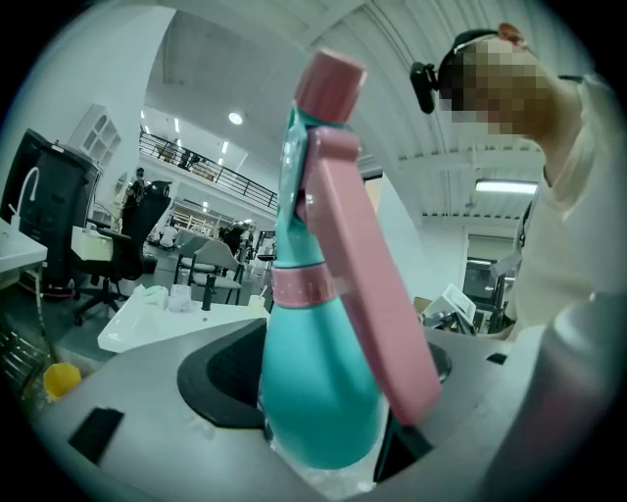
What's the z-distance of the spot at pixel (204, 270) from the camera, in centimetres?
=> Approximately 145.2 cm
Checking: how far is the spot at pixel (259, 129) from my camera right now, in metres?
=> Approximately 5.052 m
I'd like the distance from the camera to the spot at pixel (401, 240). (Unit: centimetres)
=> Approximately 342.8 cm
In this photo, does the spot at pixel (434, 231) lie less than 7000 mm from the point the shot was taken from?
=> Yes
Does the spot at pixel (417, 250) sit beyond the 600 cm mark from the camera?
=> No
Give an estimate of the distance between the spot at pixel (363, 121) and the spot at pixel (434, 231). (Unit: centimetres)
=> Approximately 297.9 cm
